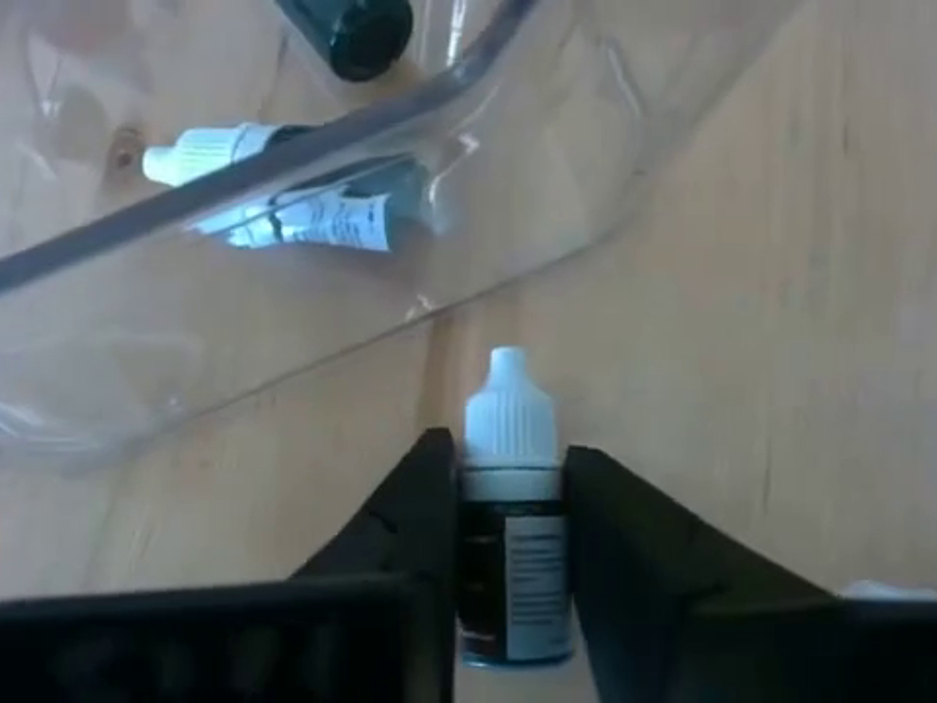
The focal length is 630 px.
How far is the white cap @ (510,424) displaced vertically from the end effector's aim, in the end effector frame?
Answer: Up by 0.6 in
What do the fingertips have to move, sideways, up/down and forward/back, to reach the bottle @ (510,567)?
Answer: Left by 0.2 in, down by 0.1 in, back by 1.0 in
